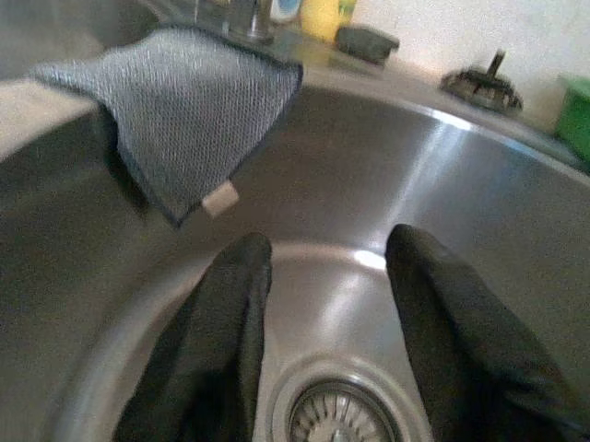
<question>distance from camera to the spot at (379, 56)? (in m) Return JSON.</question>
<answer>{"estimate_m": 0.368}</answer>
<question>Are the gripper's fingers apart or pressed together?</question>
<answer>Apart</answer>
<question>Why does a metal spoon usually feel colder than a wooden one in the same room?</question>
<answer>Metal conducts heat away from your hand faster than wood does.</answer>
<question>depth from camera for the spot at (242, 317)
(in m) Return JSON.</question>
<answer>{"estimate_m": 0.063}</answer>
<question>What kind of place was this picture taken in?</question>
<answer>It was taken inside a stainless steel sink, with a pale wall behind it.</answer>
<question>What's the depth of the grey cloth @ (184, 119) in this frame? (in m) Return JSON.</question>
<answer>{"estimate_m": 0.214}</answer>
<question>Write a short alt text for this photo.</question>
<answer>A gripper's two dark fingers reach into a metal basin, with a cloth hanging over the rim.</answer>
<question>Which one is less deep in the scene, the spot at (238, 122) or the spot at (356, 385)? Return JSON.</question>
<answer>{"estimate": "spot at (238, 122)"}</answer>
